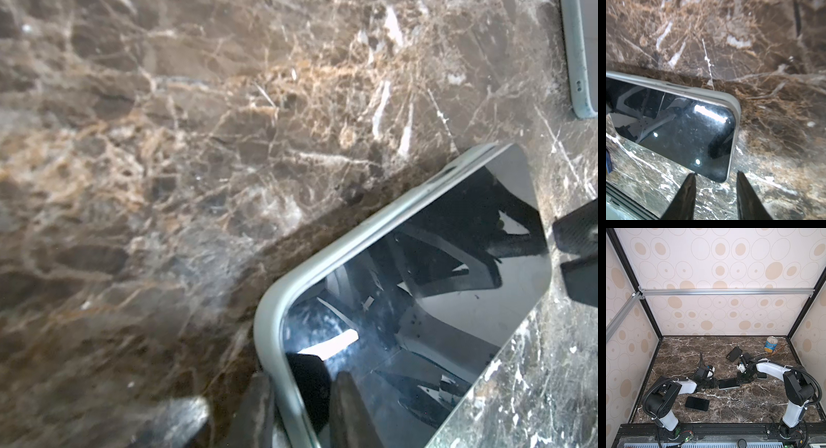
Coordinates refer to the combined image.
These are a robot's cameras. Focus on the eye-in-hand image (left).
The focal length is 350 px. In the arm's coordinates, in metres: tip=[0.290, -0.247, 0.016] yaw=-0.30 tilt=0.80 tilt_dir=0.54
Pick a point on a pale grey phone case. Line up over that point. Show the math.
Pale grey phone case: at (274, 315)
Where the gripper would land: (297, 396)
Gap right in the picture ≈ -0.008 m
Gap up in the picture ≈ 0.022 m
Picture right, in the arm's axes = (cos(yaw), sin(yaw)) = (cos(-0.30), sin(-0.30)) = (0.955, -0.296)
Picture up, in the arm's axes = (-sin(yaw), cos(yaw)) = (0.296, 0.955)
Move = gap right · picture right + gap up · picture up = -0.008 · (0.955, -0.296) + 0.022 · (0.296, 0.955) = (-0.001, 0.023) m
Target = tip + move = (0.290, -0.247) + (-0.001, 0.023) = (0.289, -0.224) m
Length of the move = √((-0.001)² + 0.023²) = 0.023 m
Lined up before moving (within 0.02 m)? 0.023 ≥ 0.02, so no
